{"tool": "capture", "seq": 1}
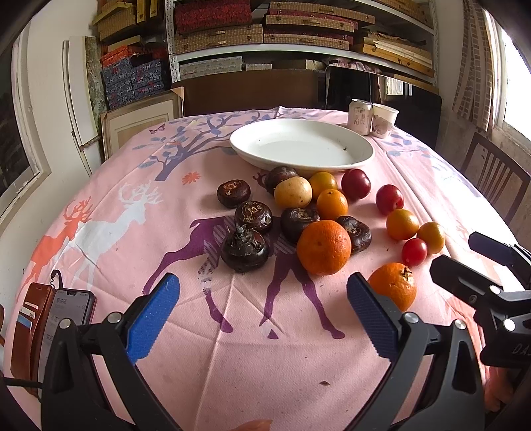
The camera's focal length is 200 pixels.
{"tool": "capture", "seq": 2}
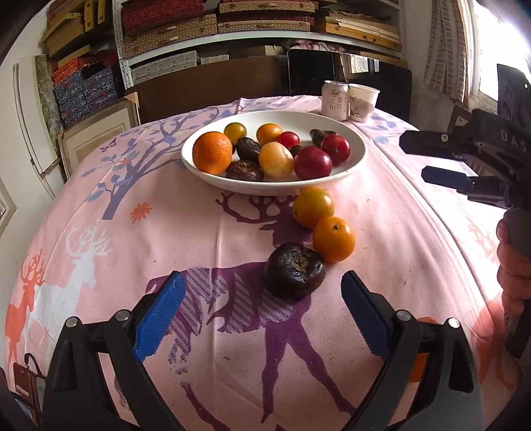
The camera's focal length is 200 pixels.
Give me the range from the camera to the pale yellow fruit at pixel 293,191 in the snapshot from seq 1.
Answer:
~211 millimeters
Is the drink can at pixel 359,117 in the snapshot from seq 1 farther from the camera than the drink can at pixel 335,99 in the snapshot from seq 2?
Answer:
Yes
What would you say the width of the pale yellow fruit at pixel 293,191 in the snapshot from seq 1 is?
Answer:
~42 millimeters
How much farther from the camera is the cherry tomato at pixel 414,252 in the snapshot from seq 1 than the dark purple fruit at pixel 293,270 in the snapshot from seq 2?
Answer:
22 millimeters
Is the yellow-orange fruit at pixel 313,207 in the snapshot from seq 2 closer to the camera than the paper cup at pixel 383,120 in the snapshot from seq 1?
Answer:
Yes
